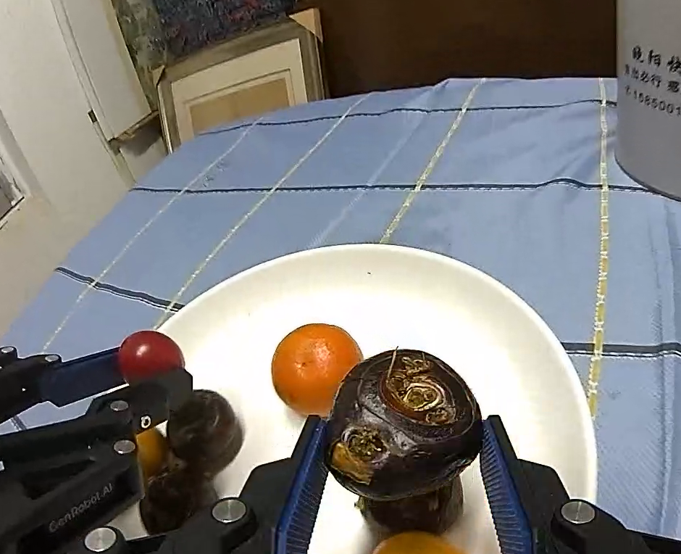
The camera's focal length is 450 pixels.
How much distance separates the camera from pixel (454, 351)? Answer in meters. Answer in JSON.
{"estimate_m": 0.216}
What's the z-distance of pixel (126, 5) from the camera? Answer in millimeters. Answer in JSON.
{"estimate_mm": 1219}
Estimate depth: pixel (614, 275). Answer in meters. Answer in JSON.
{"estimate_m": 0.233}
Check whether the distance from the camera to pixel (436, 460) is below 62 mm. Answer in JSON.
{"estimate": false}
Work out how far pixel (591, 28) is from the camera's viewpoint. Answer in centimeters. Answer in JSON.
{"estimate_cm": 79.9}
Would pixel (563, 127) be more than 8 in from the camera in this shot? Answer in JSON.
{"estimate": true}
